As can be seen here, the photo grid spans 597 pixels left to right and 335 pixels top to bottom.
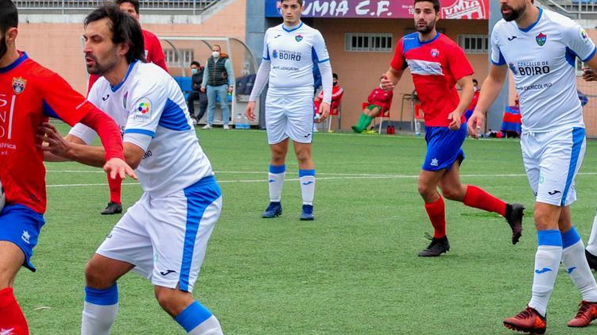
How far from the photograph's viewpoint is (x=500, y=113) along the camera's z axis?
32659mm

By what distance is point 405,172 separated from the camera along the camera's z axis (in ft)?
65.9

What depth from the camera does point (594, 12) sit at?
3138cm

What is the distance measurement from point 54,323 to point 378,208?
728 cm

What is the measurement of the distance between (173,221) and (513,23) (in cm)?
333

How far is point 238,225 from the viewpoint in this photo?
42.1 ft

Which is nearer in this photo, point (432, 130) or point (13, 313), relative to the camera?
point (13, 313)

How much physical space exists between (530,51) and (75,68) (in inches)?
1227

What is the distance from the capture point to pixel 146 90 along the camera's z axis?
571cm

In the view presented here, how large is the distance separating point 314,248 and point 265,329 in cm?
358

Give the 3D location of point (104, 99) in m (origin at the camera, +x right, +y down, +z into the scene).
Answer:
(-0.88, -0.31, 5.99)

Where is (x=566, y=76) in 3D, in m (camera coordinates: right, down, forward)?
(1.66, -0.56, 8.21)

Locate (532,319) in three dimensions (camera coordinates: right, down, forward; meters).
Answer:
(1.34, 0.87, 7.61)

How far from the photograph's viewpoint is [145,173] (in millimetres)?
5916

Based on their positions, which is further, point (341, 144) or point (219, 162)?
point (341, 144)

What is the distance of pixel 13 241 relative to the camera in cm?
555

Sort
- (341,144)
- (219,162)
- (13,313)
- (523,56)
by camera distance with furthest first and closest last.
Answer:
(341,144)
(219,162)
(523,56)
(13,313)

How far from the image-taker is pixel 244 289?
358 inches

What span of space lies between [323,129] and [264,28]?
3.19 meters

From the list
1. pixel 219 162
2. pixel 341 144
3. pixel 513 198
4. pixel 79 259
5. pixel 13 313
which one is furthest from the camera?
pixel 341 144

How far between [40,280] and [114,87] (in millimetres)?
3738

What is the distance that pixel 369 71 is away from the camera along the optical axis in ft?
118
